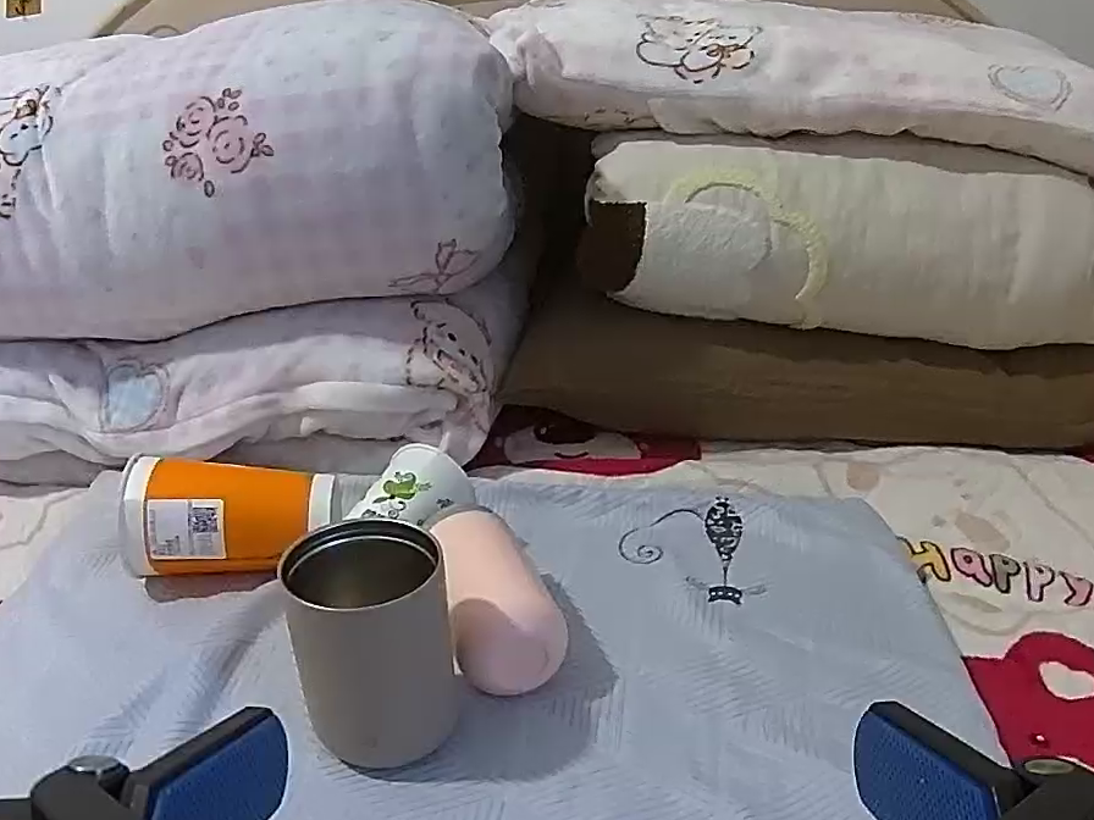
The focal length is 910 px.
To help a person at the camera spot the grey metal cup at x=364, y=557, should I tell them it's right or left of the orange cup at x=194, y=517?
Right
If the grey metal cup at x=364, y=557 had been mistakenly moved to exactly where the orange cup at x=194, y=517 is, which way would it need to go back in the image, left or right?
Right
